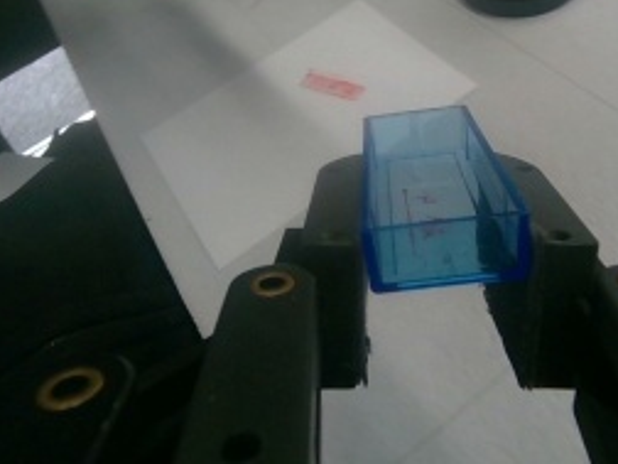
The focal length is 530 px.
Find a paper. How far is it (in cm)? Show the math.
Pixel: (241, 150)
Edge pixels: (182, 203), (420, 44)
Size in pixels = √((420 - 182)² + (203 - 44)²) = 286 px
True size ≈ 14.8 cm
Distance from the camera = focal length × true size / size in pixels = 530 × 14.8 / 286 = 27.4 cm
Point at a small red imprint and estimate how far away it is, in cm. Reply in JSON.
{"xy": [324, 84], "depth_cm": 28.4}
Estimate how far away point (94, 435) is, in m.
0.051
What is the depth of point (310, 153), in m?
0.259
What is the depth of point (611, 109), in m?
0.239
